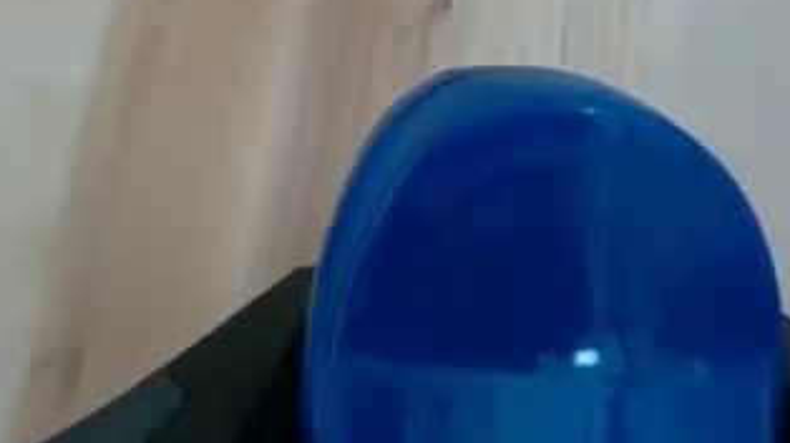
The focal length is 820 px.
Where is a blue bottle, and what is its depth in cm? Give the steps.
Position in the image: (547, 346)
Edges: (308, 338), (781, 338)
Size in the image = 781 - 308 = 473 px
True size ~ 4.3 cm
Distance = focal length * true size / size in the image = 820 * 4.3 / 473 = 7.5 cm
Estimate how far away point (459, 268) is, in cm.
7.5
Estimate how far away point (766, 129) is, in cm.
19.7
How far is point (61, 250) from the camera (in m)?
0.181
